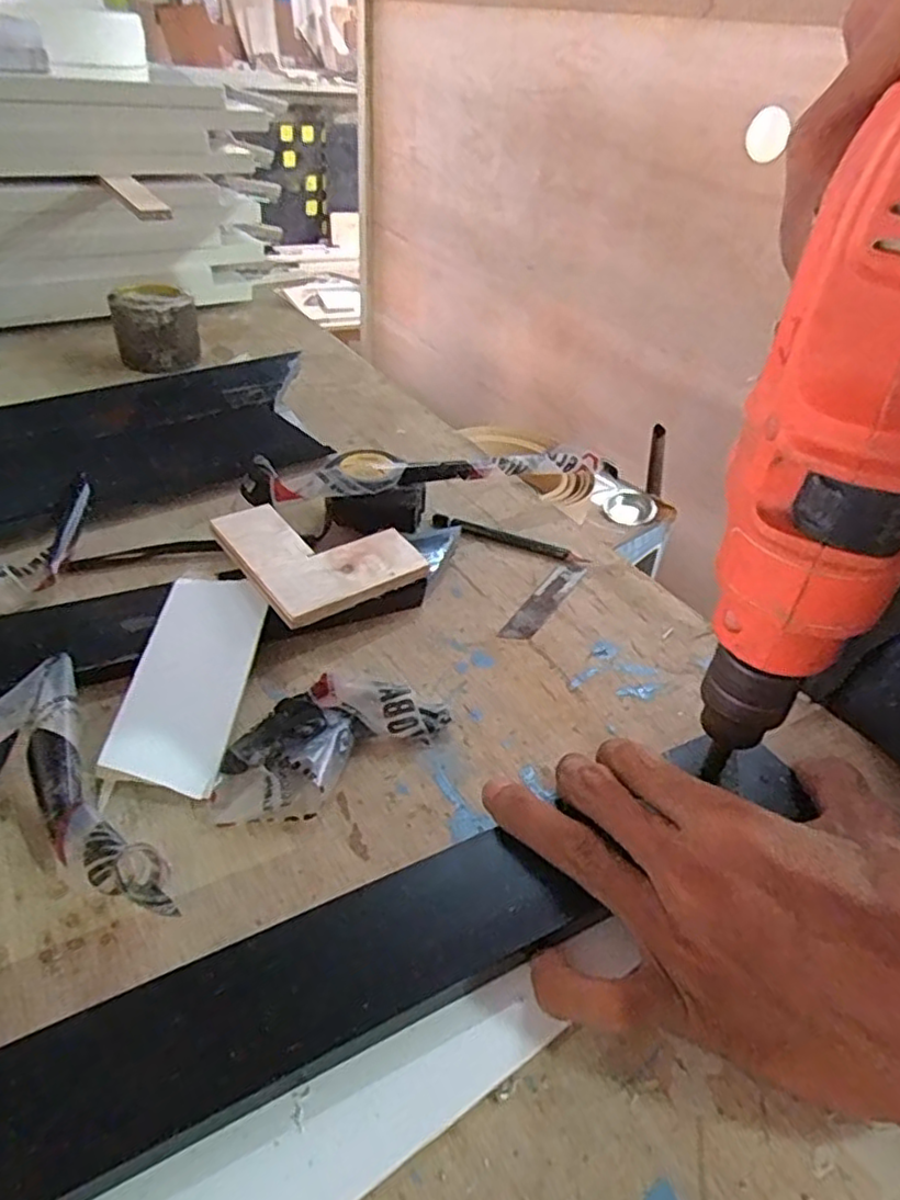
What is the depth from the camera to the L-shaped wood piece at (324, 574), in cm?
40.4
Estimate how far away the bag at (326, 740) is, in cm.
32.6
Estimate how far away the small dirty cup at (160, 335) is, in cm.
65.5
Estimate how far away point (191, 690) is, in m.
0.34
